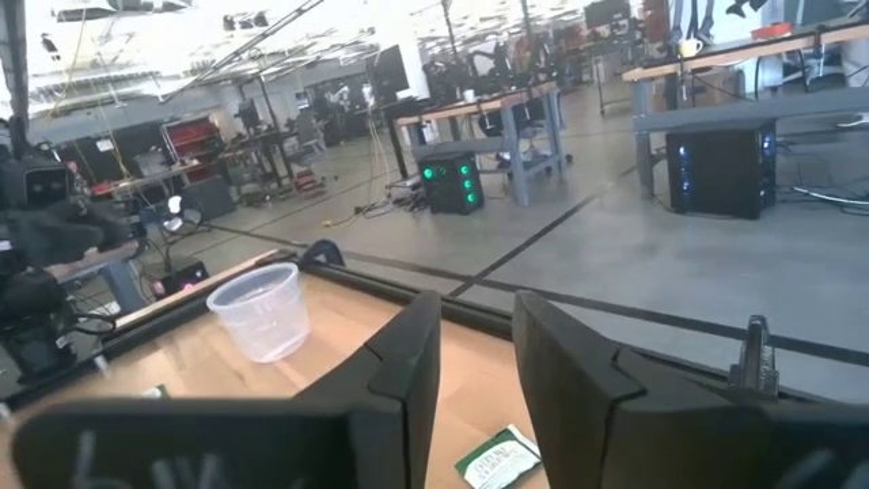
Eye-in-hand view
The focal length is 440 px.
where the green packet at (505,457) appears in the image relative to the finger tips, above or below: below
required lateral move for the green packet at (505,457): right
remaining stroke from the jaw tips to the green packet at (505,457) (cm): 13
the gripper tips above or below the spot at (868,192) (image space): below
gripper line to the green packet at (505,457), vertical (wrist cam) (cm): down: 19
